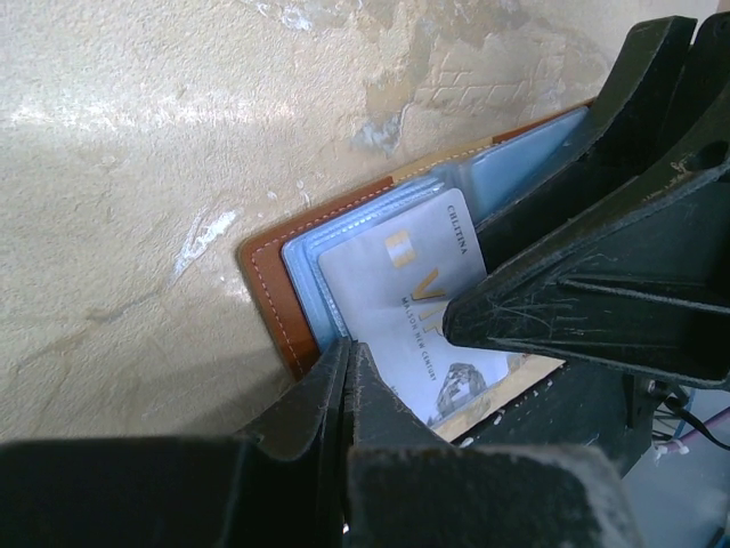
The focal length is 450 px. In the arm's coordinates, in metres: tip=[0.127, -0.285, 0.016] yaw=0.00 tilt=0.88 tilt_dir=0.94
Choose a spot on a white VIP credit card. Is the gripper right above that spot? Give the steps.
White VIP credit card: pixel (394, 276)
Spot straight below the gripper: (334, 344)
Gap right in the picture ≈ 0.013 m
Gap up in the picture ≈ 0.025 m
Picture right, in the arm's axes = (cos(yaw), sin(yaw)) = (cos(0.00), sin(0.00)) = (1.000, 0.000)
Picture up, in the arm's axes = (-sin(yaw), cos(yaw)) = (0.000, 1.000)
Move = gap right × picture right + gap up × picture up = 0.013 × (1.000, 0.000) + 0.025 × (0.000, 1.000) = (0.013, 0.025) m
Target = tip + move = (0.127, -0.285) + (0.013, 0.025) = (0.140, -0.260) m
Distance to move = √(0.013² + 0.025²) = 0.028 m
Lined up (within 0.02 m)? 0.028 ≥ 0.02, so no
